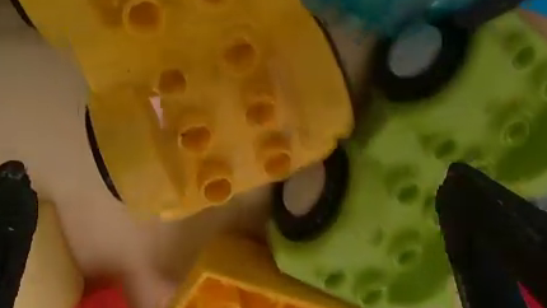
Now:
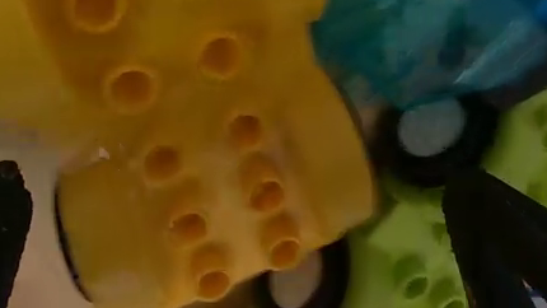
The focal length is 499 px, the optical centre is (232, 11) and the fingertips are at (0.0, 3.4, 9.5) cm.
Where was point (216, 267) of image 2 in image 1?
[221, 175]
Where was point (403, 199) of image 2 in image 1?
[394, 114]
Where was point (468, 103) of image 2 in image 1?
[443, 28]
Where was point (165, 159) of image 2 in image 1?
[174, 79]
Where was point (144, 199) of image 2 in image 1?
[158, 113]
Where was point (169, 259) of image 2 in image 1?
[182, 166]
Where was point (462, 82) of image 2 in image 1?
[435, 8]
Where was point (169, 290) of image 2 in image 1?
[185, 195]
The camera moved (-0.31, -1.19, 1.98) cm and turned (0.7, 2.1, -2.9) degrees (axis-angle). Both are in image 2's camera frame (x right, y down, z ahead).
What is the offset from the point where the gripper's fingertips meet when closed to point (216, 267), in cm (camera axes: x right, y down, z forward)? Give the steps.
In image 1: (221, 175)
Lens distortion: small
With the camera's turn undone = (221, 175) rotated by (-0.7, -2.1, 2.9) degrees = (194, 181)
Parallax in y = 181 − 267 = -86 px
Pixels from centre = 181 − 11 = 170 px
Depth = (focal length × move down − pixels from centre × move ahead) ÷ parallax = (499 × (-1.19) − 170 × 1.98) ÷ (-86) = (-593.81 − 336.6) ÷ (-86) = -930.41 ÷ (-86) = 10.8 cm
Right of the camera = (x − centre x) × depth ÷ focal length = (216 − 232) × 10.8 ÷ 499 = -0.3 cm
Down from the camera = (y − centre y) × depth ÷ focal length = (267 − 11) × 10.8 ÷ 499 = 5.5 cm
From the fingertips = (right, down, depth) − fingertips = (-0.3, 5.5, 10.8) − (0.0, 3.4, 9.5) = (-0.3, 2.1, 1.3) cm
Would closing now pinch that exact spot? no
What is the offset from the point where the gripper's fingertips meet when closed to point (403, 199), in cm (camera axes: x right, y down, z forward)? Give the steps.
In image 1: (394, 114)
Lens distortion: small
With the camera's turn undone = (394, 114) rotated by (-0.7, -2.1, 2.9) degrees = (369, 127)
Parallax in y = 127 − 199 = -72 px
Pixels from centre = 127 − 11 = 116 px
Depth = (focal length × move down − pixels from centre × move ahead) ÷ parallax = (499 × (-1.19) − 116 × 1.98) ÷ (-72) = (-593.81 − 229.68) ÷ (-72) = -823.49 ÷ (-72) = 11.4 cm
Right of the camera = (x − centre x) × depth ÷ focal length = (403 − 232) × 11.4 ÷ 499 = 3.9 cm
Down from the camera = (y − centre y) × depth ÷ focal length = (199 − 11) × 11.4 ÷ 499 = 4.3 cm
From the fingertips = (right, down, depth) − fingertips = (3.9, 4.3, 11.4) − (0.0, 3.4, 9.5) = (3.9, 0.9, 1.9) cm
Would closing now pinch that exact spot? maybe
